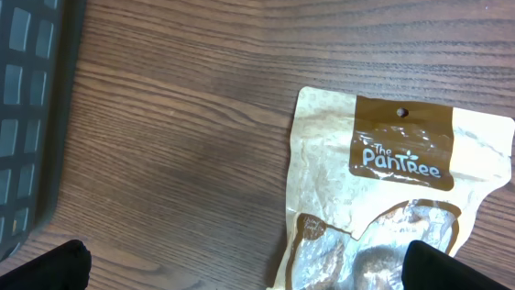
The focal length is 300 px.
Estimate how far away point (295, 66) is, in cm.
23.9
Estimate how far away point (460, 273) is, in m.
0.066
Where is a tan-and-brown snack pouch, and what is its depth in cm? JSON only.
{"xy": [401, 161], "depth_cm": 20.9}
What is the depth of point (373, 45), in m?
0.227
